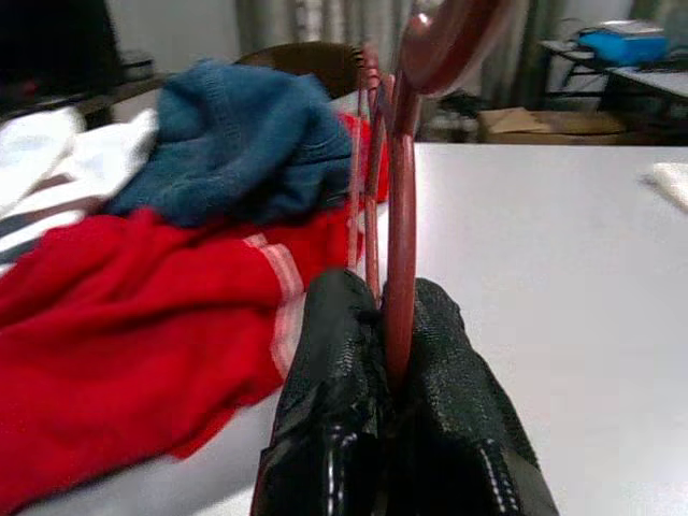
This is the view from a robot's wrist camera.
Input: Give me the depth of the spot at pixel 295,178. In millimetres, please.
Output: 310
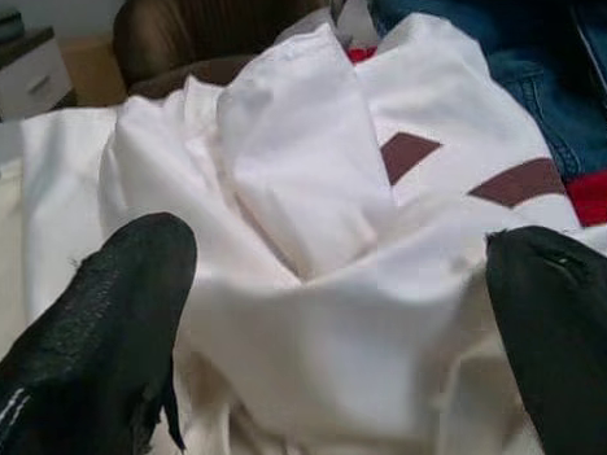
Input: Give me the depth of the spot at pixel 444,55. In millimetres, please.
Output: 211
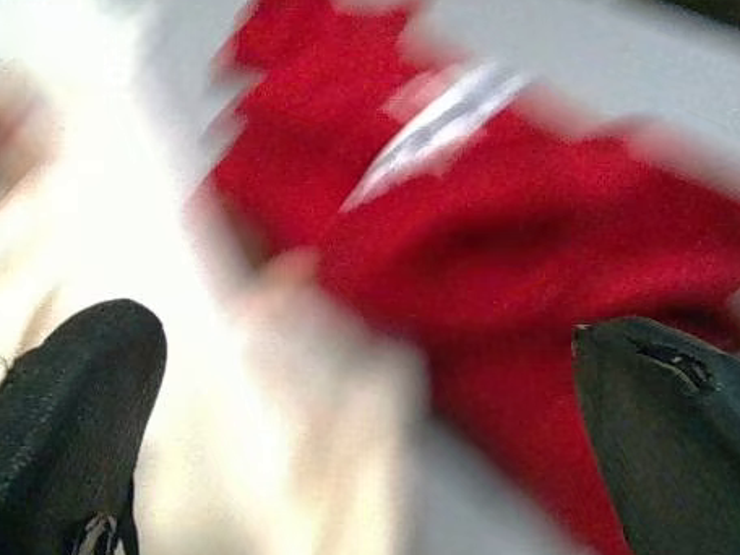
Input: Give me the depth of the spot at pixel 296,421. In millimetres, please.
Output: 181
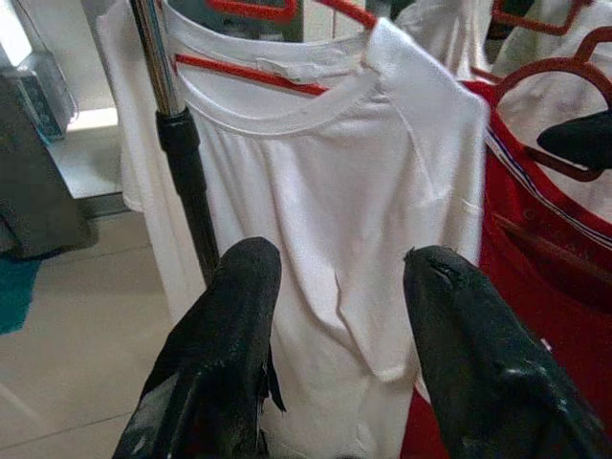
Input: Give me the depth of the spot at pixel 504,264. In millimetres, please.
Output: 315
